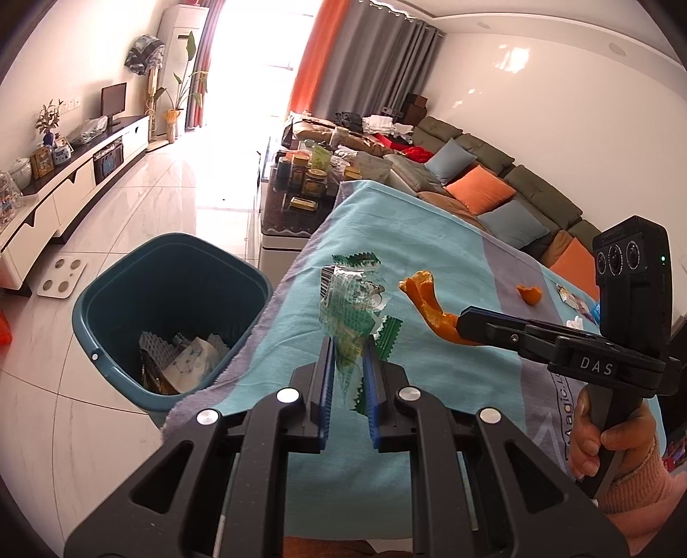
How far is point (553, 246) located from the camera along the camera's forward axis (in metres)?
1.301

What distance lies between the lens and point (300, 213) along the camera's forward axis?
948mm

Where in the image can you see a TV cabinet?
(65, 189)

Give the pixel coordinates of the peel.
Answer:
[425, 296]

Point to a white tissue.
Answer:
(573, 322)

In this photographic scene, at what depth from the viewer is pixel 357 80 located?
281.5 centimetres

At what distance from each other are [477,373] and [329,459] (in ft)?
0.453

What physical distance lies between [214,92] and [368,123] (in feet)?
7.202

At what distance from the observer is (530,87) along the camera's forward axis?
1515mm

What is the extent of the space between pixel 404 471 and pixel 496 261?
0.338m

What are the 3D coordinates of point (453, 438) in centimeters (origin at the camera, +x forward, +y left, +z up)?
(6.0, -3.0, -4.6)

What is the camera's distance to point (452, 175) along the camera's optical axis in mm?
2018

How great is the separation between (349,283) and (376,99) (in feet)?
12.647

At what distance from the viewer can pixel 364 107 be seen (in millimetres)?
3098

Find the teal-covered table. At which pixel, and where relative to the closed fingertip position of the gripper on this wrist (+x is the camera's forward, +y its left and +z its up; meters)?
[408,232], offset (0.197, -0.078, 0.091)

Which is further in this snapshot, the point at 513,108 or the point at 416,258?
the point at 513,108

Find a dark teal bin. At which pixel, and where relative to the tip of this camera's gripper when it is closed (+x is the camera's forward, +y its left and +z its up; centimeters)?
(172,292), offset (16.3, 23.2, 1.3)

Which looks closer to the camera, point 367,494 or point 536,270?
point 367,494

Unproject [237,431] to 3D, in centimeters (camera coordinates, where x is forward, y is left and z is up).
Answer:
(6.1, 3.2, -4.4)

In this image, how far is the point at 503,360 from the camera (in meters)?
0.210

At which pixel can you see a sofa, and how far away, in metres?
[542,195], 1.457 metres

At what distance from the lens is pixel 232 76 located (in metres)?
2.522

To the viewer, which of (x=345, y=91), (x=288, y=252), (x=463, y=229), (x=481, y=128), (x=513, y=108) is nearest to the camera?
(x=463, y=229)
